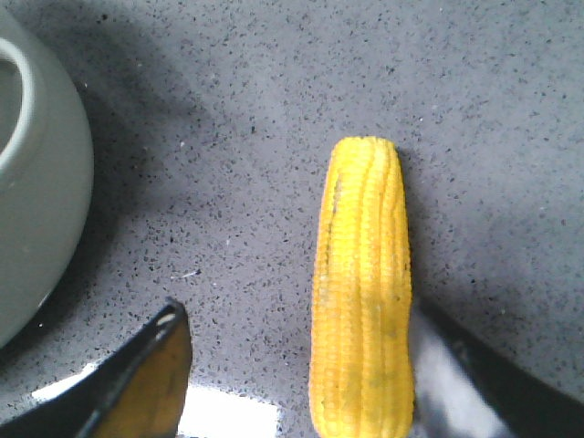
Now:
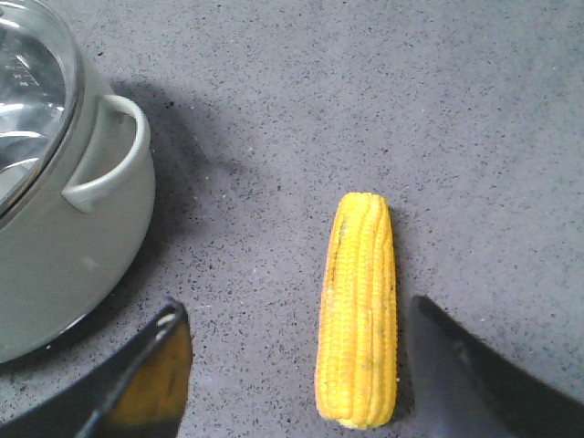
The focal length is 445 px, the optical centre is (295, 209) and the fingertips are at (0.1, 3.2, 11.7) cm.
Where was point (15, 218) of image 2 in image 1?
out of view
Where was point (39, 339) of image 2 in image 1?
out of view
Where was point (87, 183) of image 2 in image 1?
out of view
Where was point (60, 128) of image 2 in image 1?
out of view
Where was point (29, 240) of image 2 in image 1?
out of view
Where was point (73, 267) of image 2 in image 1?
out of view
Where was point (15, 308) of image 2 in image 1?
out of view
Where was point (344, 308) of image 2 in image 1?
[344, 304]
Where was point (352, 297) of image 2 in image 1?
[354, 288]
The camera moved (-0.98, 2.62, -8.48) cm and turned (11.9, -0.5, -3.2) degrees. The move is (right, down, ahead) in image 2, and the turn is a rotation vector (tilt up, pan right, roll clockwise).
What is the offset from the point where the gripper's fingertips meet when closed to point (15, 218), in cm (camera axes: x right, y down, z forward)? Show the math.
Same point in image 1: out of view, so can't triangulate
Estimated depth ≈ 23.0 cm
Right of the camera ≈ -14.3 cm
Down from the camera ≈ 0.5 cm
From the fingertips = (right, down, depth) - fingertips = (-14.3, 0.5, 23.0) - (0.1, 3.2, 11.7) = (-14.4, -2.7, 11.3) cm
If I closed now, would that point be between the fingertips? no
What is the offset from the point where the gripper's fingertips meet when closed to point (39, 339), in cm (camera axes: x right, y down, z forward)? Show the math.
Same point in image 1: out of view, so can't triangulate
Estimated depth ≈ 29.6 cm
Right of the camera ≈ -16.8 cm
Down from the camera ≈ 8.6 cm
From the fingertips = (right, down, depth) - fingertips = (-16.8, 8.6, 29.6) - (0.1, 3.2, 11.7) = (-16.9, 5.4, 17.9) cm
If I closed now, would that point be between the fingertips? no
